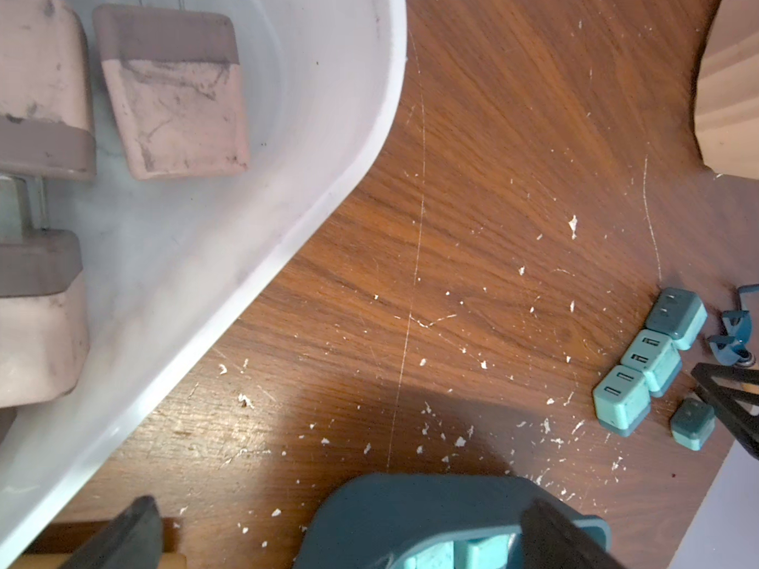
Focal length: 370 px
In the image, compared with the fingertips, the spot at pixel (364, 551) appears lower.
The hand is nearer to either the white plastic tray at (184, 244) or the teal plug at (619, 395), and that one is the white plastic tray.
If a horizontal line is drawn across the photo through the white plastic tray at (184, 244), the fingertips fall below it.
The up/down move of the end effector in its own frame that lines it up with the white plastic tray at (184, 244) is 34 mm up.
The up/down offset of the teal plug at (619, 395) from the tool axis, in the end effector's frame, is 136 mm down.
